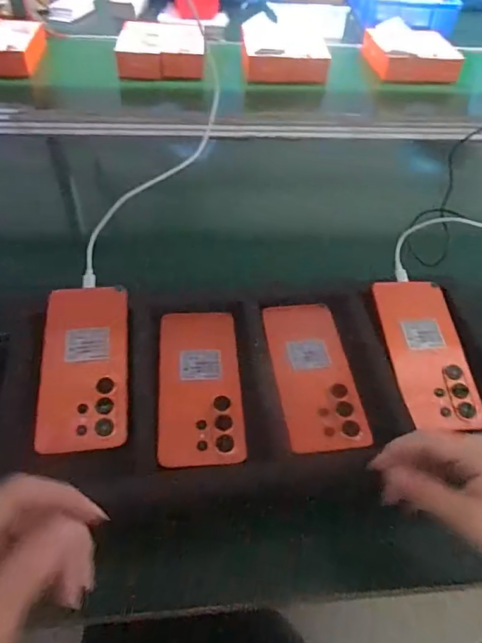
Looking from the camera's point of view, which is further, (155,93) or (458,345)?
(155,93)

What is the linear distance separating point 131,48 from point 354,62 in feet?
1.92

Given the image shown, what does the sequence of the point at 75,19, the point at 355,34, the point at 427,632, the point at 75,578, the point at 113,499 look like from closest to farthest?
the point at 75,578 → the point at 113,499 → the point at 427,632 → the point at 75,19 → the point at 355,34

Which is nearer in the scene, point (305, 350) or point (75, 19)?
point (305, 350)

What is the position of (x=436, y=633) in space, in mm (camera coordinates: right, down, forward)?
(424, 679, 1039)

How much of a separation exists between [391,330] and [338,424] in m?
0.12

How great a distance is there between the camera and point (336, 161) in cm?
104.7

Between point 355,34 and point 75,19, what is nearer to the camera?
point 75,19

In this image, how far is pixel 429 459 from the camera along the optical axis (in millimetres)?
345

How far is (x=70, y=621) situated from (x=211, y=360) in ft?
0.83

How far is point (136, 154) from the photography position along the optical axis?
1.57 m

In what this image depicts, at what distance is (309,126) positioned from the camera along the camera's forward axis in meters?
1.03

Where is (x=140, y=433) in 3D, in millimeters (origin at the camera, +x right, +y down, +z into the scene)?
(-89, 100, 426)

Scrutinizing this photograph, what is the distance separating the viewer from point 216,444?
42.0 cm

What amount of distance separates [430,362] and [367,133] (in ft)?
2.24

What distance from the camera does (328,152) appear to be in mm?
1041

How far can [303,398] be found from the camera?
457 millimetres

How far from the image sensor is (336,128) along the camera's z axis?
102.4 cm

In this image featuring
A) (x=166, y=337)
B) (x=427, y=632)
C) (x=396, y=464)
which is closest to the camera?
(x=396, y=464)

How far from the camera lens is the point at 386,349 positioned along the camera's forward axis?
489 mm

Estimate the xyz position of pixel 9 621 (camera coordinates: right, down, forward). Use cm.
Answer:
(-11.5, 14.9, 23.7)

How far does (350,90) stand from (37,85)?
800mm

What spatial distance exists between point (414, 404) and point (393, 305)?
11.3 cm
